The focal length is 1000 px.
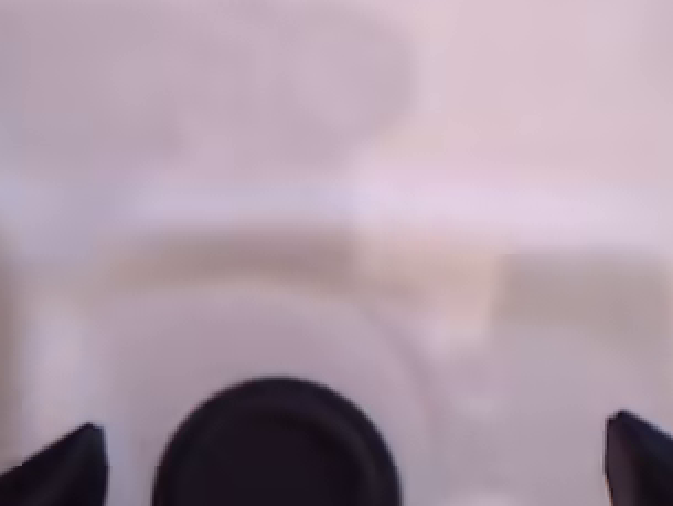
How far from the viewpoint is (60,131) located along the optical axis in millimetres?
209

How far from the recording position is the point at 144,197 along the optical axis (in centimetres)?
20.5

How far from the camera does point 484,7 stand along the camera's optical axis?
0.220m

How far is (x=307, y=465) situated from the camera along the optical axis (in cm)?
19.0

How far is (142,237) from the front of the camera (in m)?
0.203

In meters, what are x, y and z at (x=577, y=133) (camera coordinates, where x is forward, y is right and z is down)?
(0.212, 0.051, -0.025)

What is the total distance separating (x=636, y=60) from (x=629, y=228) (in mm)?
38

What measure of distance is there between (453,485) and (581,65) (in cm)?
9.4

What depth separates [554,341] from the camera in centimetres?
20.0

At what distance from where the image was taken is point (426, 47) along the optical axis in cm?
21.7

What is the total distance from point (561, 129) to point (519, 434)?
65 mm

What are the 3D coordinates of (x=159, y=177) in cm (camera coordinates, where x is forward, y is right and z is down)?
(20.7, -3.7, -1.6)

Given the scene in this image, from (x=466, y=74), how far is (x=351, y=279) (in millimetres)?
52

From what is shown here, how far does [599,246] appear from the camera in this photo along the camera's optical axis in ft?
0.674

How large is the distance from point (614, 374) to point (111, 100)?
0.118 m

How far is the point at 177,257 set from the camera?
0.202m

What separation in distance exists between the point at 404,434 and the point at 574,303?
43 mm

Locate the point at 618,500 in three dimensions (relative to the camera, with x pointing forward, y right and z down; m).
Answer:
(0.129, 0.036, 0.031)
